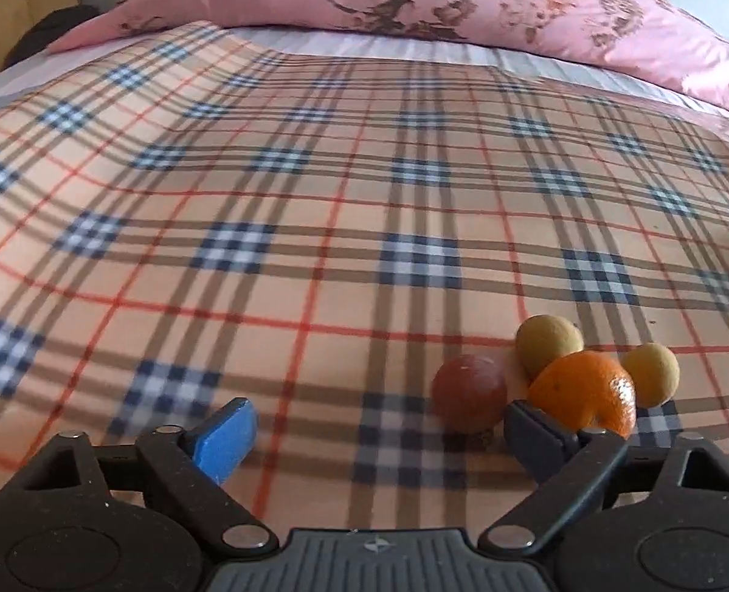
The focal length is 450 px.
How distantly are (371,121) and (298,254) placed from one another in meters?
0.195

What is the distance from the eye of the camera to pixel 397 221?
0.254 m

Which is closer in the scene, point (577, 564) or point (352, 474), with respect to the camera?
point (577, 564)

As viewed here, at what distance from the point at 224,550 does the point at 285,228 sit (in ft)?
0.672

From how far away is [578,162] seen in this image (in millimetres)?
319

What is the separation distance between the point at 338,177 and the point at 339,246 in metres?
0.075

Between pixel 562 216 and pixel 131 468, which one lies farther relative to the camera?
pixel 562 216

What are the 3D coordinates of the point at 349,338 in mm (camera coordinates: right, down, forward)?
(-7, 18, 195)

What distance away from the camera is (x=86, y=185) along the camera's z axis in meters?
0.268

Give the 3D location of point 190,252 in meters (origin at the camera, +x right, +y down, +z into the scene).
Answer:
(-0.094, -0.023, 0.232)

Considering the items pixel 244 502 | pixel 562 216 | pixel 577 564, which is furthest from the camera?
pixel 562 216

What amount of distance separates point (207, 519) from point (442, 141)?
33.2cm

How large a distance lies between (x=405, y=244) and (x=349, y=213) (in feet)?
0.137

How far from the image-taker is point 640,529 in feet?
0.175

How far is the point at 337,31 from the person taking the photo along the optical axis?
677 mm

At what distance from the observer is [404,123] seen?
14.57 inches

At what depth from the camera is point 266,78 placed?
1.557 ft

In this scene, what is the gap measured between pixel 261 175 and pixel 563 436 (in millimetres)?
249

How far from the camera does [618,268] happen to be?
228 mm

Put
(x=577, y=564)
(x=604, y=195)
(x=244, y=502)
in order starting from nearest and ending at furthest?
(x=577, y=564) → (x=244, y=502) → (x=604, y=195)

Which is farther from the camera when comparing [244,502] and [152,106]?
[152,106]

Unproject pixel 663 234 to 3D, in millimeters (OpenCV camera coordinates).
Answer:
(201, -42, 255)

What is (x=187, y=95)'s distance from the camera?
39.9 cm
